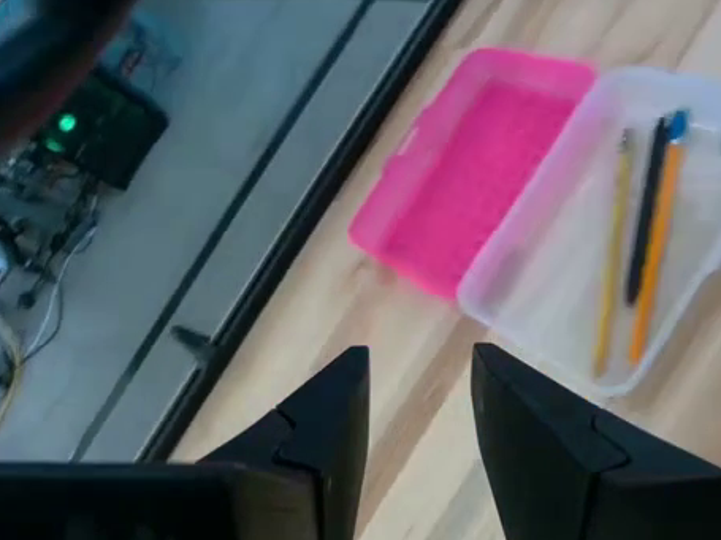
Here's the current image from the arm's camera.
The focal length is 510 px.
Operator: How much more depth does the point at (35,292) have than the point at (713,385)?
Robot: 2.44 m.
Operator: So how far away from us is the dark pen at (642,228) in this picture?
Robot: 0.34 m.
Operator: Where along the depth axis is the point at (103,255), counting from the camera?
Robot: 2.58 m.
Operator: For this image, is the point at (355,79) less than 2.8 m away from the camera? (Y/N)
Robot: Y.
